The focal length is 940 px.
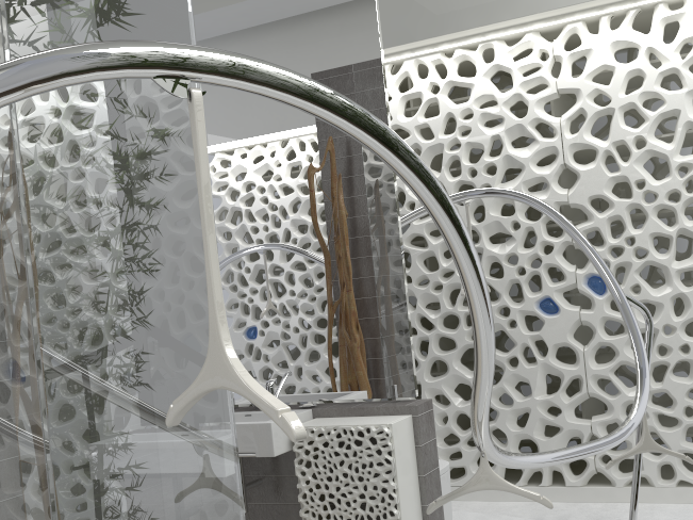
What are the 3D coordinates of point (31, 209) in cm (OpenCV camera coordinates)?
(-73, -12, 214)

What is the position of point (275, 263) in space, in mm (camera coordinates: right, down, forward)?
(-350, 19, 4616)

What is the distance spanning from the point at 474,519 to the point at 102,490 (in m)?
3.58

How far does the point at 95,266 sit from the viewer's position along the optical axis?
232 centimetres

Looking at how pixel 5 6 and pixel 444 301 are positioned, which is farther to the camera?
pixel 444 301

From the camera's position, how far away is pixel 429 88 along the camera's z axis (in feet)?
21.9

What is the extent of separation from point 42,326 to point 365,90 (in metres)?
2.58

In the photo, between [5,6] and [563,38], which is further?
[563,38]

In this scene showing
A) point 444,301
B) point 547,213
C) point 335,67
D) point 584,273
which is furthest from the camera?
point 444,301

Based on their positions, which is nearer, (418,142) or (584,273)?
(584,273)

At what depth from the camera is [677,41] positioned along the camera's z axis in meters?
5.98

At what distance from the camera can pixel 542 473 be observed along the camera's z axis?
20.9 feet

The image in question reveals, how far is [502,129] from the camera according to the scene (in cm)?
644

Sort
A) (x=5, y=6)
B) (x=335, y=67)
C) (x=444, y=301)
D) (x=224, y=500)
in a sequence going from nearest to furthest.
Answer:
(x=5, y=6) → (x=224, y=500) → (x=335, y=67) → (x=444, y=301)

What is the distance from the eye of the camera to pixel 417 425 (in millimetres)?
4178

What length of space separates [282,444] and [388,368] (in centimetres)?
62

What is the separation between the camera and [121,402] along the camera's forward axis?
235cm

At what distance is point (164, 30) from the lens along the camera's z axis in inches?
107

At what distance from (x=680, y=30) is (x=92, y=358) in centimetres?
488

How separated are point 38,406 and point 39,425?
0.15ft

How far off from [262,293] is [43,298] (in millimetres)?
2521

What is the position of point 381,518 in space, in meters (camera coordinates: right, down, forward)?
(0.15, 1.09, 3.97)

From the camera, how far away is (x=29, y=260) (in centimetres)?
212
